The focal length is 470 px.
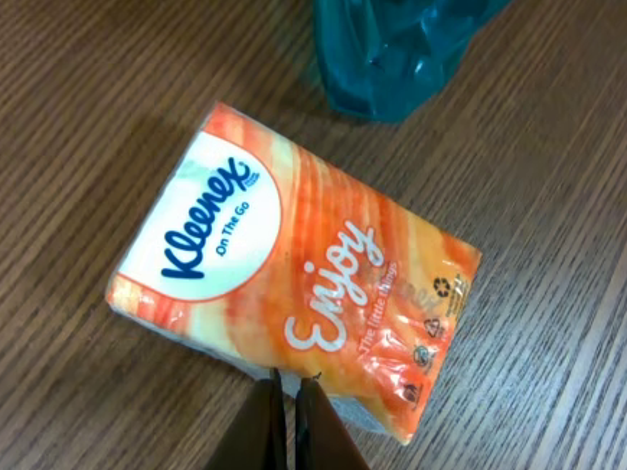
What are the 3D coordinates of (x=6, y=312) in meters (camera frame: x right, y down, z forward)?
(-0.074, 0.018, 0.108)

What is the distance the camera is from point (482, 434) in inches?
5.46

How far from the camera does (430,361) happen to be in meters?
0.110

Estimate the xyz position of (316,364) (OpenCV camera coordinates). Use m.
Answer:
(0.000, 0.028, 0.101)

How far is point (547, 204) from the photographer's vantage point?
0.161m

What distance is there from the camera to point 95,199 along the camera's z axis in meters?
0.118

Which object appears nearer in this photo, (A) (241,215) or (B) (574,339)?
(A) (241,215)

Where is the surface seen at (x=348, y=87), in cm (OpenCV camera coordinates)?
(0.9, -4.1, 12.8)

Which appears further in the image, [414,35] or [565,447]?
[565,447]

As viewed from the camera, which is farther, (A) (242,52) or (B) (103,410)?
(A) (242,52)

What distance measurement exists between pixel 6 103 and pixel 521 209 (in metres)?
0.155

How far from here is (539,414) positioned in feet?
0.478

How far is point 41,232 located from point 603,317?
0.565ft

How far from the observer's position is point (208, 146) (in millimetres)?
102

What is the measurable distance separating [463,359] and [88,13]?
0.146 metres

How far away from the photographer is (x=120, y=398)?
112mm

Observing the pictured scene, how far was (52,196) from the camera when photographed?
0.115 meters

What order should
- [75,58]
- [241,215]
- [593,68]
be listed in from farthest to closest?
[593,68] → [75,58] → [241,215]

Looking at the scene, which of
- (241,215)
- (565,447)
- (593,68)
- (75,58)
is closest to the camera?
(241,215)

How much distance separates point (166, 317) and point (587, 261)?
0.139 meters

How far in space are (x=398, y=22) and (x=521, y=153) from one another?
0.078m

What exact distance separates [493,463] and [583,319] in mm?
56

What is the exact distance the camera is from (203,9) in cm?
13.6
